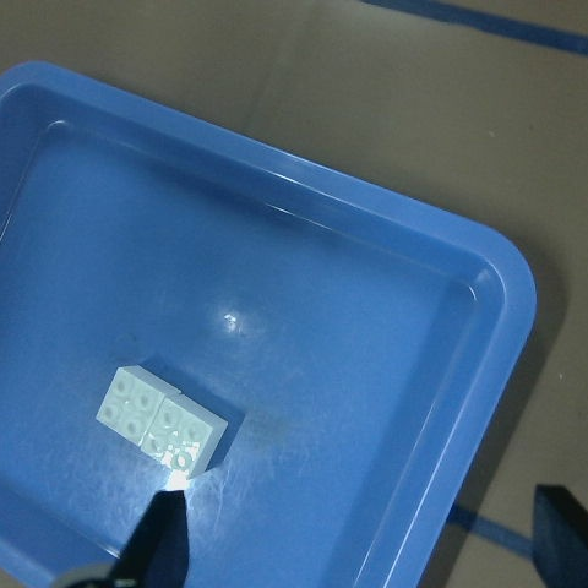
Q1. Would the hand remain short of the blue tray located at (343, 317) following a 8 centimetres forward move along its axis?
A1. yep

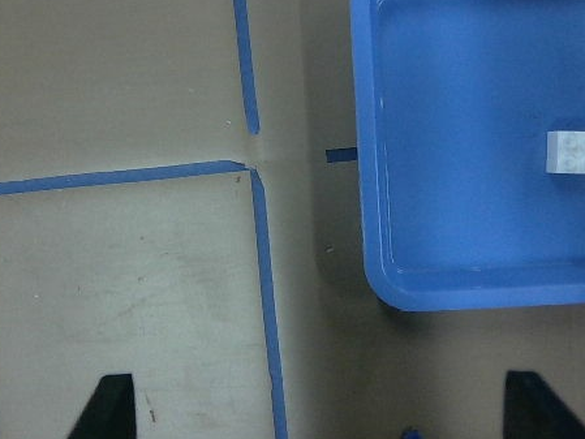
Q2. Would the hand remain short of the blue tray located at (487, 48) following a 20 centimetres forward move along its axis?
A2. yep

